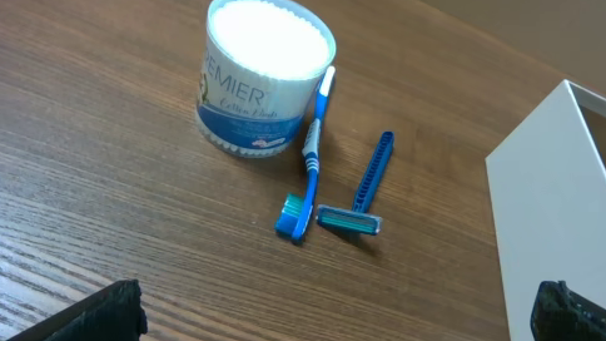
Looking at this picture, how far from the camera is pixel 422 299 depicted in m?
0.26

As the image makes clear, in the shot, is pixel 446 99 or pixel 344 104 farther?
pixel 446 99

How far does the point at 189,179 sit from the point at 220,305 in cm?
8.2

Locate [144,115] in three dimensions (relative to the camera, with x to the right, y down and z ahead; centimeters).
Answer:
(-10.5, -3.7, 28.2)

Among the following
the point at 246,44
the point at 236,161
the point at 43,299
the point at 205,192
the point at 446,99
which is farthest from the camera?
the point at 446,99

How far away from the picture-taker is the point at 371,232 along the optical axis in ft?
0.86

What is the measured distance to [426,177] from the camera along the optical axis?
330 millimetres

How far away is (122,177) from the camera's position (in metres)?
0.25

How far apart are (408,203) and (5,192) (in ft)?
0.81

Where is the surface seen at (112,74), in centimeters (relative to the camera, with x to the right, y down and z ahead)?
(-13.3, -6.7, 29.6)

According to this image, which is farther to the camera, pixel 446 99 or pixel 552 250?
pixel 446 99

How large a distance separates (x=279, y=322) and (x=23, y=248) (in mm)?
131

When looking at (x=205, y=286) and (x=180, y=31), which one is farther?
(x=180, y=31)

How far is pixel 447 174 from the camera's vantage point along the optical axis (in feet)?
1.12

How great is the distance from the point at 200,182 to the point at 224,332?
0.307 feet

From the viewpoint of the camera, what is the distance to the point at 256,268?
239 millimetres

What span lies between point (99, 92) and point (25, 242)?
0.11 meters

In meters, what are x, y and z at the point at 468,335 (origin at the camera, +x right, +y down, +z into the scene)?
(0.106, 0.105, 0.252)

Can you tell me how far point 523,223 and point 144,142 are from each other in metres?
0.27

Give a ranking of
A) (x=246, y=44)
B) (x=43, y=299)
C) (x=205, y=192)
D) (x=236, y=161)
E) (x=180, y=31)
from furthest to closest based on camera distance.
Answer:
(x=180, y=31)
(x=236, y=161)
(x=205, y=192)
(x=246, y=44)
(x=43, y=299)

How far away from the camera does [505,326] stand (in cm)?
26.3

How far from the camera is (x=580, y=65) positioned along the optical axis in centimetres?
56.1

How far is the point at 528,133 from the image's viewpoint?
1.043ft
